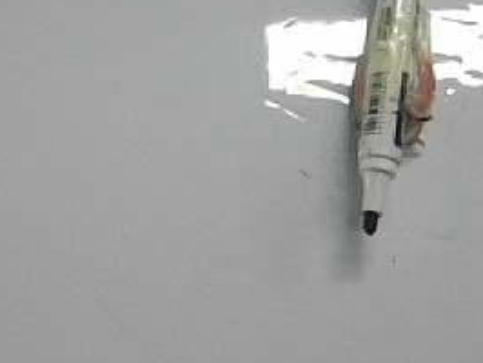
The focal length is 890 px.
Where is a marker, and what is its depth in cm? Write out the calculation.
Location: (391, 39)
Endpoints: (364, 54), (413, 58)
Apparent span = √((413 - 364)² + (58 - 54)²) = 49 px
True span ≈ 1.7 cm
Depth = focal length × true span / apparent span = 890 × 1.7 / 49 = 30.9 cm
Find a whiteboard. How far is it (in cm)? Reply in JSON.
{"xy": [8, 189], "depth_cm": 31.5}
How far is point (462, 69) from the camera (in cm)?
33.1
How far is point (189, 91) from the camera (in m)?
0.327
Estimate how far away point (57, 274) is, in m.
0.306
